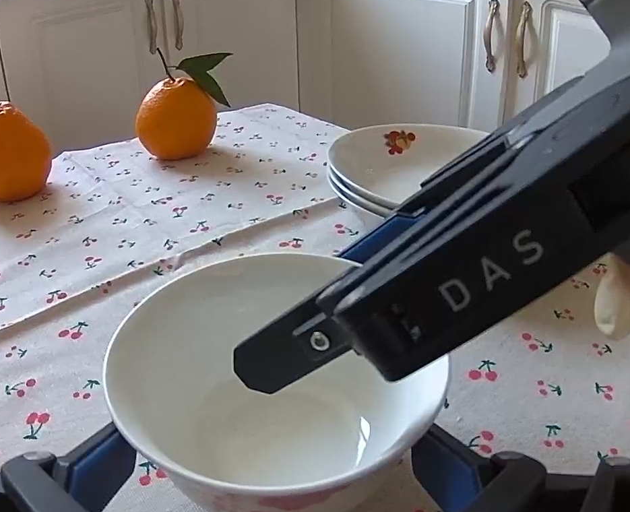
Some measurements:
Tell me the distance from the camera to pixel (133, 101). Roughly is fine. Approximately 1.08 m
Tell me the distance from the camera to pixel (77, 73). Roughly is fine. Approximately 0.97 m
Tell me the distance from the camera to pixel (560, 21). Roughly is fine. Approximately 0.73 m
Tell me the distance from the camera to pixel (484, 345). Roughly is fine. Approximately 0.25 m
Tell me the distance from the camera to pixel (610, 315). Roughly is fine. Approximately 0.13 m
Tell me the distance from the camera to pixel (425, 71). Roughly is fine. Approximately 1.00 m
Pixel (382, 418) — depth? Roughly is fine. Approximately 0.17 m
Kindly provide the distance between pixel (610, 315) and pixel (425, 71). Roughly is fine. Approximately 0.97 m
